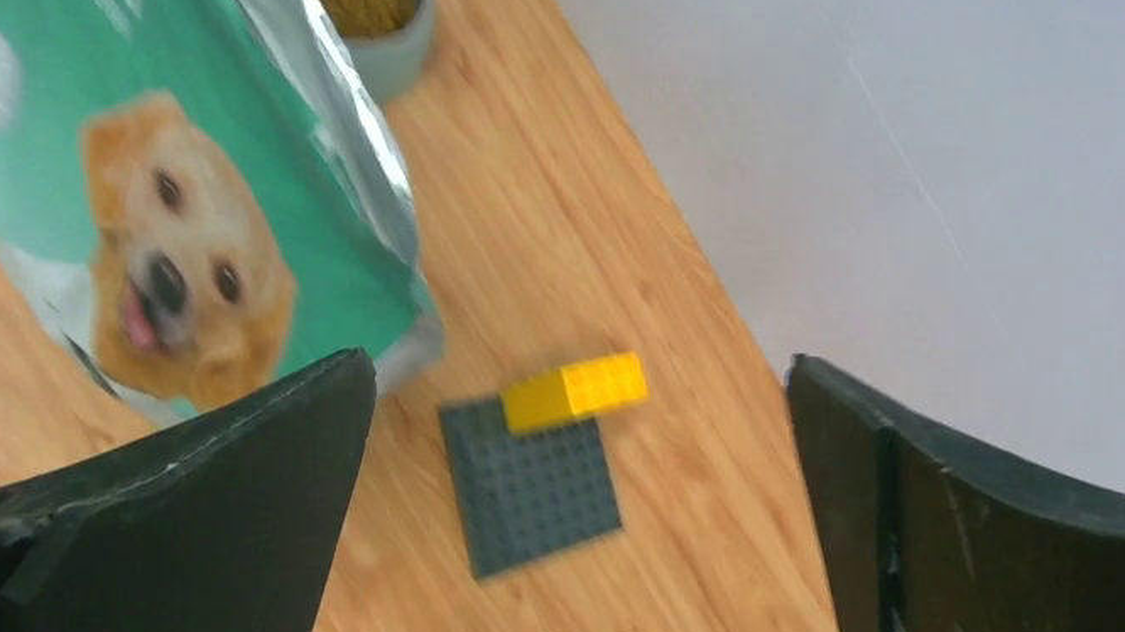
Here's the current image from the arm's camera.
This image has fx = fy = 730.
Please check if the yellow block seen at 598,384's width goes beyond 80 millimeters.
No.

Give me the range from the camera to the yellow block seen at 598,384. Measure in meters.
Somewhere near 0.493 meters.

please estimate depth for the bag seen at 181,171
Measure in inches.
About 9.1 inches.

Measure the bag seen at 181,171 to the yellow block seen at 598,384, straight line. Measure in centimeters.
I'd say 30.9 centimeters.

